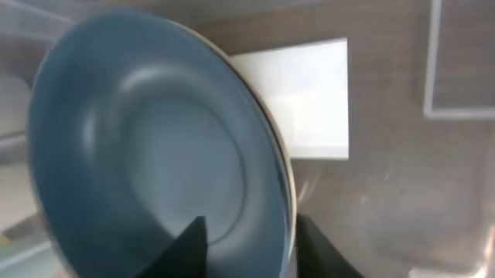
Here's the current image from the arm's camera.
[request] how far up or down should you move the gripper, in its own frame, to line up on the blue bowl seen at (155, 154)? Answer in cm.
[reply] Down by 2.8 centimetres.
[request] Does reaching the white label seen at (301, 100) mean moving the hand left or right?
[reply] Right.
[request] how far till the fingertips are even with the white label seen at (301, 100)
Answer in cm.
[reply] 8.5 centimetres.
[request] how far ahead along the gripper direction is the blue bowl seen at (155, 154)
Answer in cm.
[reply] 11.1 centimetres.
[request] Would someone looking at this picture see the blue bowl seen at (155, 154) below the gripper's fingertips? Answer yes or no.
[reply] No.
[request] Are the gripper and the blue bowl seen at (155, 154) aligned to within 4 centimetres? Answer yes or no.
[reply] No.
